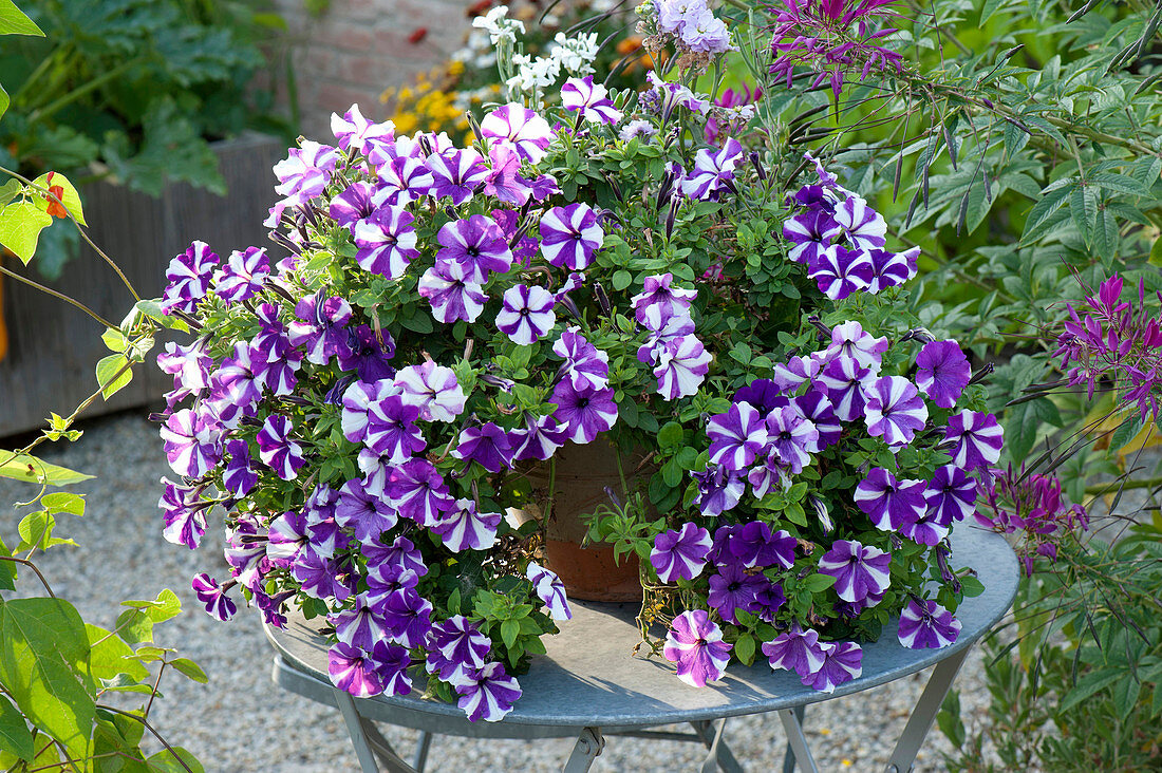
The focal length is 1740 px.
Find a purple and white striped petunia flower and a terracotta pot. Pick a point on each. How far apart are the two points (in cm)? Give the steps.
Purple and white striped petunia flower: pixel (696, 647), depth ≈ 132.0 cm
Terracotta pot: pixel (572, 530), depth ≈ 144.0 cm
Difference across the image ≈ 12.4 cm
Depth difference = 144.0 − 132.0 = 12.0 cm
Distance = √(difference across the image² + depth difference²) = √(12.4² + 12.0²) = 17.3 cm
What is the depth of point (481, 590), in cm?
130.4
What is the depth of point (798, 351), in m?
1.338
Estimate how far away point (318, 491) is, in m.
1.302
